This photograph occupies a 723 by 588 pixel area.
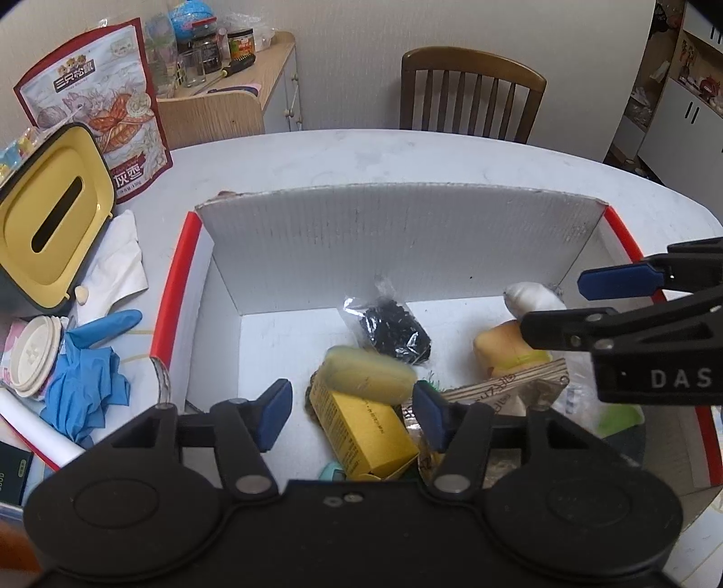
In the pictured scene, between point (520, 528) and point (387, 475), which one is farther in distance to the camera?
point (387, 475)

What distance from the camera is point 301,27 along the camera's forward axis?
727 mm

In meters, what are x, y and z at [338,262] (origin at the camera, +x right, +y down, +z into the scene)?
(-0.012, -0.030, 0.221)

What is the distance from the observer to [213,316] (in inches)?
7.51

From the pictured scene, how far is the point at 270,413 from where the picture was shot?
0.11 metres

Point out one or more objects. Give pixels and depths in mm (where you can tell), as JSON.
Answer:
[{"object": "white cardboard box", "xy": [316, 244], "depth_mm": 206}, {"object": "paper cup lid", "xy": [34, 357]}, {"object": "yellow carton", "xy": [365, 434], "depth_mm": 161}, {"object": "yellow-lidded tissue holder", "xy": [50, 226]}, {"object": "tall snack bag", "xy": [105, 104], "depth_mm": 246}, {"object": "wooden chair", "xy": [475, 63], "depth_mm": 733}]

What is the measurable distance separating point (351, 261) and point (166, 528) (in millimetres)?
194

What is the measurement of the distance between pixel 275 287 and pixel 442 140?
1.085 ft

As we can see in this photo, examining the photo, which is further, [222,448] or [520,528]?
[222,448]

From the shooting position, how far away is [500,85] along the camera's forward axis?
2.640ft

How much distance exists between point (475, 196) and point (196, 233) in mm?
163

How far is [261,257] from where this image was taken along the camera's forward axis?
0.682 ft

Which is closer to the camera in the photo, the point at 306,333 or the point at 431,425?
the point at 431,425

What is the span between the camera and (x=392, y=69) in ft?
2.82

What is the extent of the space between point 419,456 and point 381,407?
0.03 m

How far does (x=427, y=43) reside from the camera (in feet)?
2.56

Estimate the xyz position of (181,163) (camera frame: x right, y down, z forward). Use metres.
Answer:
(-0.234, -0.193, 0.378)

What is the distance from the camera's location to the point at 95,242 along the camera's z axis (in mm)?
286
